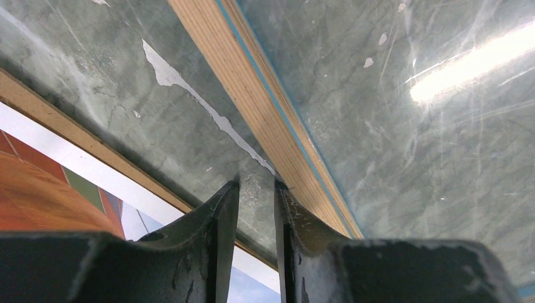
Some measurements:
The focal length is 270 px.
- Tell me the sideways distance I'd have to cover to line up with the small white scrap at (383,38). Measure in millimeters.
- 56 mm to the right, approximately.
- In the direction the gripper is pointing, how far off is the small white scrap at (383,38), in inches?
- 1.2 in forward.
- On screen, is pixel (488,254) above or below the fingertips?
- Pixel (488,254) appears below the fingertips in the picture.
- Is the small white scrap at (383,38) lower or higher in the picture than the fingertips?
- In the picture, the small white scrap at (383,38) appears higher than the fingertips.
